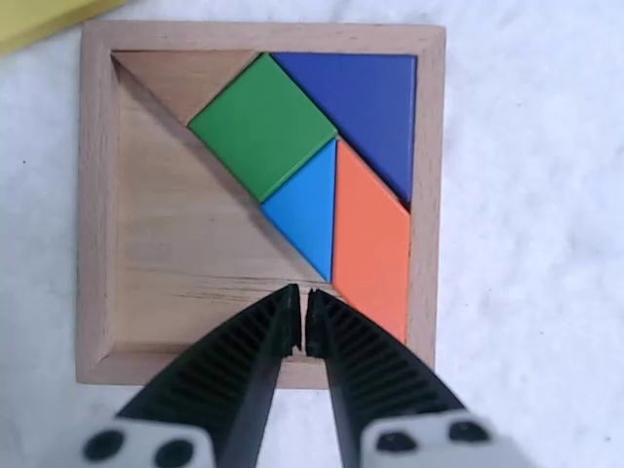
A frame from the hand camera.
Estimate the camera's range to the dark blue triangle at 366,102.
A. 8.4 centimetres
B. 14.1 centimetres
B
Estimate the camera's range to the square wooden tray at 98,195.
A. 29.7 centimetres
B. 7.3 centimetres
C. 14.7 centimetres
C
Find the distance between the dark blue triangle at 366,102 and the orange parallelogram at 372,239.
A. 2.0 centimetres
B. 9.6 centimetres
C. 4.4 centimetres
C
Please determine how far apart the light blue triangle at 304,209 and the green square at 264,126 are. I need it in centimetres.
2.9 centimetres
